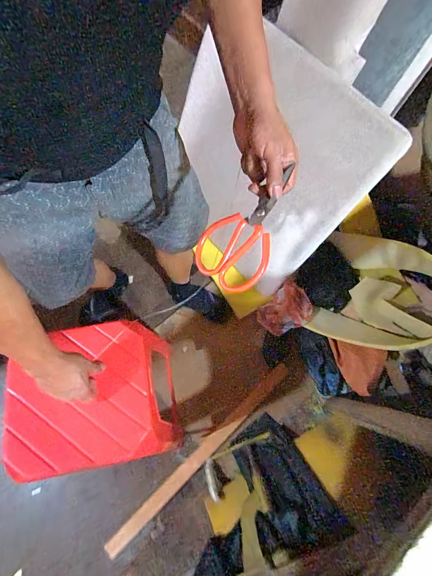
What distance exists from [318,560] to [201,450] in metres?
0.452

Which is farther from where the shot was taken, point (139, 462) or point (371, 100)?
point (139, 462)

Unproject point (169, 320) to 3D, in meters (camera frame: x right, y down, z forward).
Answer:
(-0.187, 0.129, 1.201)

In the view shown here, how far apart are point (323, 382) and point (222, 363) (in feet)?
1.254

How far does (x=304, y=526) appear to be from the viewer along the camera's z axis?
2.906ft

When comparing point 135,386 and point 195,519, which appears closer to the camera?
point 135,386

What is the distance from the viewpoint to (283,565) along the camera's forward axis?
32.43 inches

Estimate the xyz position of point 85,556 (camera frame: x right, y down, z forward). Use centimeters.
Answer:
(-45.9, 94.5, 105.4)

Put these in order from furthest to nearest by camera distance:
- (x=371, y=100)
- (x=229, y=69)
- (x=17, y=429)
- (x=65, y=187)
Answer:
(x=371, y=100), (x=17, y=429), (x=65, y=187), (x=229, y=69)

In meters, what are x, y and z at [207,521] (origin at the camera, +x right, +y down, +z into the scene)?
(-0.026, 0.743, 0.953)

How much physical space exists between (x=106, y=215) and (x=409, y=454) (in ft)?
3.477

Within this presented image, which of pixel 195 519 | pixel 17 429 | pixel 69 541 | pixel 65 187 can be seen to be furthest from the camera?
pixel 69 541

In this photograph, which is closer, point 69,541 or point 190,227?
point 190,227

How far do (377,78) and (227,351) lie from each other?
0.961m

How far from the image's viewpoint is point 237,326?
1195 millimetres

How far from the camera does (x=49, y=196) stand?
0.481 m

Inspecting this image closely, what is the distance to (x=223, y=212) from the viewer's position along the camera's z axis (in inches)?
39.78

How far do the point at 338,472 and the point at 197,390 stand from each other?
21.18 inches

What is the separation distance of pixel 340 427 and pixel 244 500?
397mm

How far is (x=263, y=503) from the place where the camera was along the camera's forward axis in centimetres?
93.9

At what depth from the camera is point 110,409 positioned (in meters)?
0.598

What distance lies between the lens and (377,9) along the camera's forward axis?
26.84 inches

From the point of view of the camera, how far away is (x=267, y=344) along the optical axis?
1.193m
